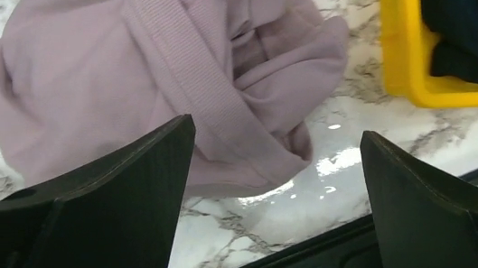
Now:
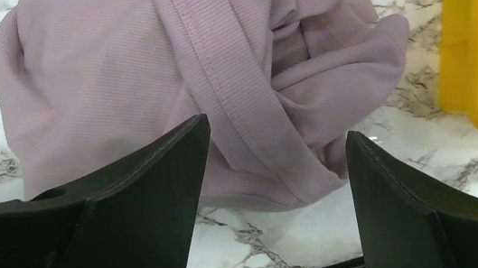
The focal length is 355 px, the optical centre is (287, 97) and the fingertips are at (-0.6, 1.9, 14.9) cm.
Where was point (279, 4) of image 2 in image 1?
[234, 17]
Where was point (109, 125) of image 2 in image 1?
[98, 134]
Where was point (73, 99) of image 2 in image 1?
[64, 114]
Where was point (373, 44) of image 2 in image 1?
[319, 43]
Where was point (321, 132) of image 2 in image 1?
[280, 121]
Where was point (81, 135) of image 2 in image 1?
[73, 145]
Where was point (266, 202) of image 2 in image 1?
[240, 187]
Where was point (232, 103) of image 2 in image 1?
[202, 103]
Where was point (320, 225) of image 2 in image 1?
[292, 205]
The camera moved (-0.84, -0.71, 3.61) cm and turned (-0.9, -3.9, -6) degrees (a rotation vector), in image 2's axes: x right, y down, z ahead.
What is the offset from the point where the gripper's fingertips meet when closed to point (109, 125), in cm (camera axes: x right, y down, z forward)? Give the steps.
In image 1: (98, 134)
Lens distortion: small
Corrected for the turn = (98, 134) rotated by (0.9, 3.9, 6) degrees = (126, 109)
Parallax in x = 126 - 109 = 17 px
Pixels from centre = 126 - 287 = -161 px
Depth = (focal length · move right - pixels from centre · move ahead) / parallax = (355 · (-0.84) - (-161) · 3.61) / 17 = (-298.2 - (-581.21)) / 17 = 283.01 / 17 = 16.6 cm
Right of the camera = (x - centre x) · depth / focal length = (109 - 287) · 16.6 / 355 = -8.3 cm
Down from the camera = (y - centre y) · depth / focal length = (125 - 97) · 16.6 / 355 = 1.3 cm
Offset = (right, down, depth) - fingertips = (-8.3, 1.3, 16.6) - (-0.6, 1.9, 14.9) = (-7.7, -0.6, 1.7) cm
Would the fingertips close on that exact spot? no
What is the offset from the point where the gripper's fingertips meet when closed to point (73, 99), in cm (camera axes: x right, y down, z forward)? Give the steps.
In image 1: (64, 114)
Lens distortion: small
Corrected for the turn = (64, 114) rotated by (0.9, 3.9, 6) degrees = (96, 87)
Parallax in x = 96 - 73 = 23 px
Pixels from centre = 96 - 287 = -191 px
Depth = (focal length · move right - pixels from centre · move ahead) / parallax = (355 · (-0.84) - (-191) · 3.61) / 23 = (-298.2 - (-689.51)) / 23 = 391.31 / 23 = 17.0 cm
Right of the camera ≈ -10.4 cm
Down from the camera ≈ 0.1 cm
Offset = (right, down, depth) - fingertips = (-10.4, 0.1, 17.0) - (-0.6, 1.9, 14.9) = (-9.8, -1.8, 2.1) cm
Would the fingertips close on that exact spot? no
